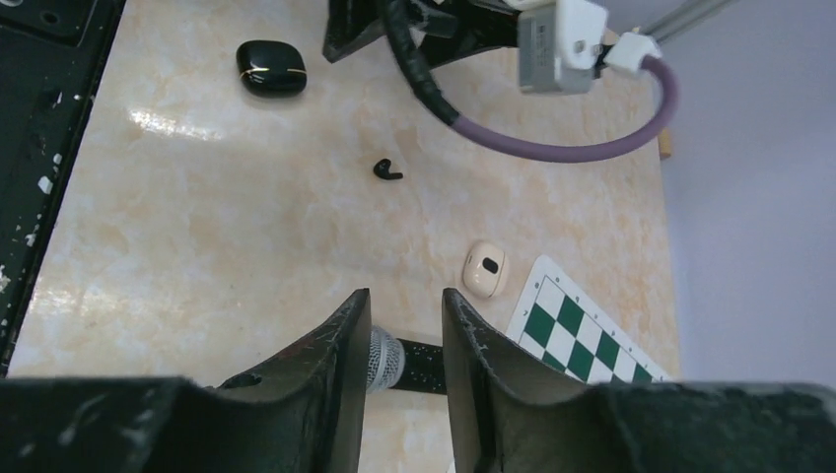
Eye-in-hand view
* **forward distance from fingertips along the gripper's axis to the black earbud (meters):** 0.217
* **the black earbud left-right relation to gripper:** left
